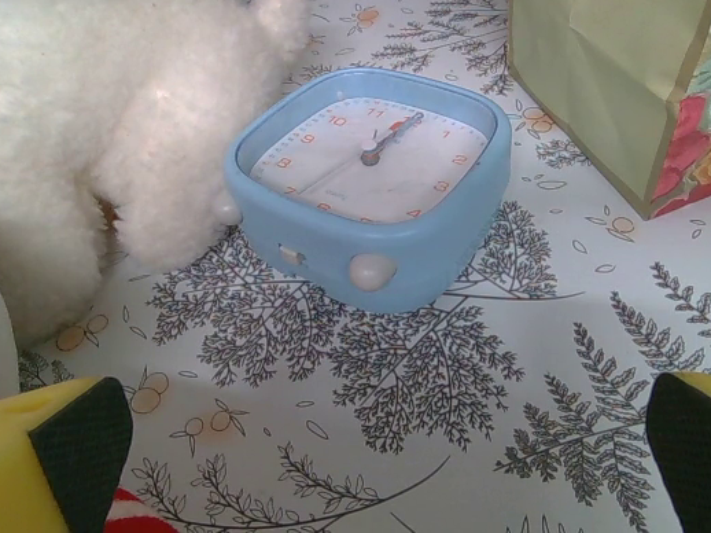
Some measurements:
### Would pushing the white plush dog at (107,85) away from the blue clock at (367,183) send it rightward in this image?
no

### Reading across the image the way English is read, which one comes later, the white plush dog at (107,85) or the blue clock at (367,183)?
the blue clock

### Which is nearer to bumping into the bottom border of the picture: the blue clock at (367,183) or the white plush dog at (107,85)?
the blue clock

